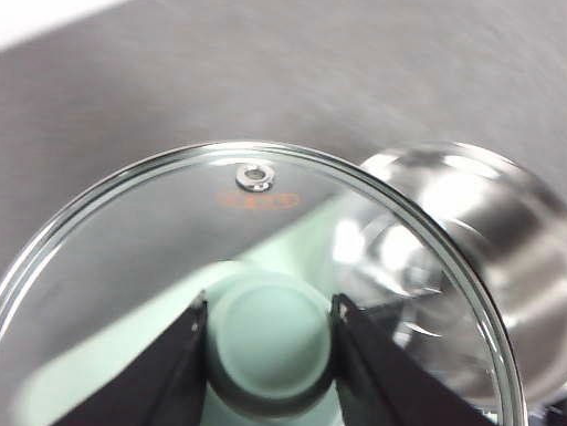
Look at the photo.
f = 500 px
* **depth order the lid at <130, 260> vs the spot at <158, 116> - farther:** The spot at <158, 116>
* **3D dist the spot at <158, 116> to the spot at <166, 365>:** 16.0 inches
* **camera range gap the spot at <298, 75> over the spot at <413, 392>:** 16.6 inches
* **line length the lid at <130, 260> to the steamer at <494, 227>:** 9.6 inches
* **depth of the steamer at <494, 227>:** 12.7 inches
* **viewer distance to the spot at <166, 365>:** 3.5 inches
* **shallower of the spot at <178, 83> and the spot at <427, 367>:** The spot at <427, 367>
